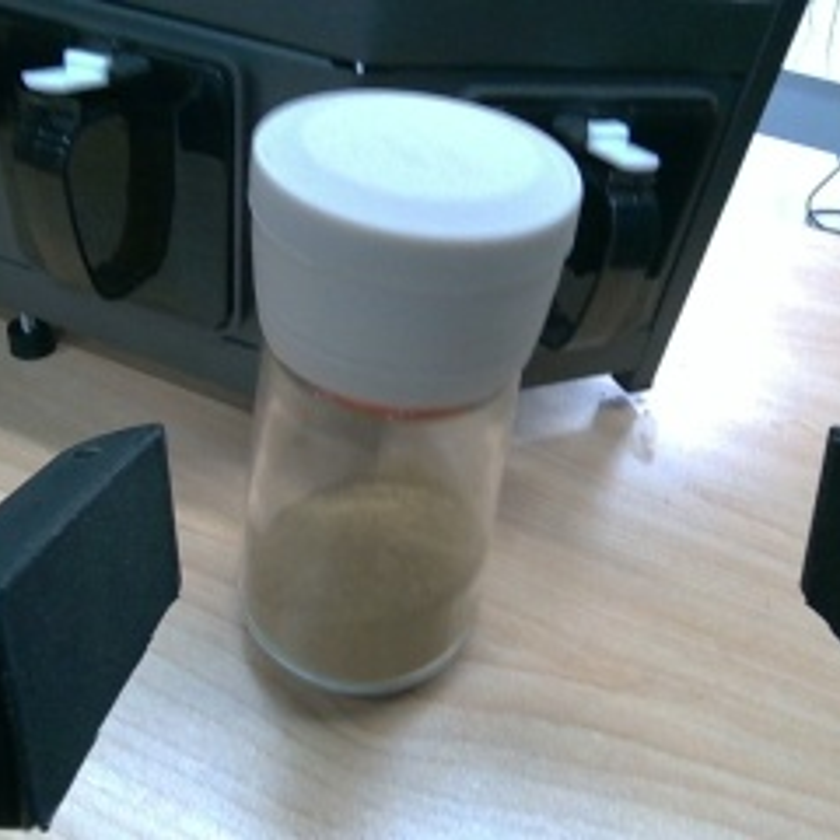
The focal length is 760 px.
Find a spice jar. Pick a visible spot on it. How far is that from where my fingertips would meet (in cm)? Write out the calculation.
Where the fingertips would meet: pixel (482, 463), depth ≈ 11.2 cm
Spice jar: pixel (414, 190), depth ≈ 11.8 cm
Forward = object depth - fingertip depth = 11.8 - 11.2 = 0.6 cm
Right of the fingertips ≈ -1.0 cm
Down from the fingertips ≈ -4.2 cm
Distance = sqrt(forward^2 + right^2 + down^2) = sqrt(0.6^2 + (-1.0)^2 + (-4.2)^2) = 4.4 cm
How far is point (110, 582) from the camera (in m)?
0.081
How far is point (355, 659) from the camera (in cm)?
18.6
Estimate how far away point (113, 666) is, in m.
0.082
